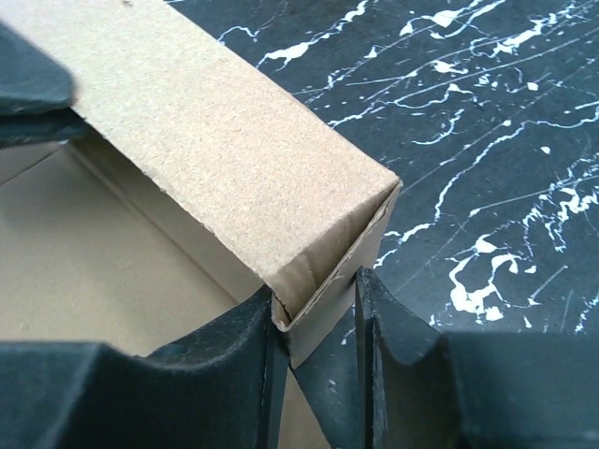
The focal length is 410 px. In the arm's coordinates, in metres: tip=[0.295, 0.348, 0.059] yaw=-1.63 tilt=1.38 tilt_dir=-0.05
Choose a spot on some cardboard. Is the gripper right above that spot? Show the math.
Cardboard: pixel (286, 195)
Going straight down, the gripper lands at: (322, 276)
Gap right in the image: about -0.007 m
Gap up in the image: about 0.008 m
Image right, in the arm's axes = (cos(yaw), sin(yaw)) = (cos(-1.63), sin(-1.63)) = (-0.059, -0.998)
Image up, in the arm's axes = (-sin(yaw), cos(yaw)) = (0.998, -0.059)
Move = gap right * image right + gap up * image up = -0.007 * (-0.059, -0.998) + 0.008 * (0.998, -0.059) = (0.008, 0.007) m
New position = tip + move = (0.295, 0.348) + (0.008, 0.007) = (0.303, 0.355) m
Length of the move = sqrt(0.008^2 + 0.007^2) = 0.011 m
Lined up (within 0.02 m)? 0.011 < 0.02, so yes
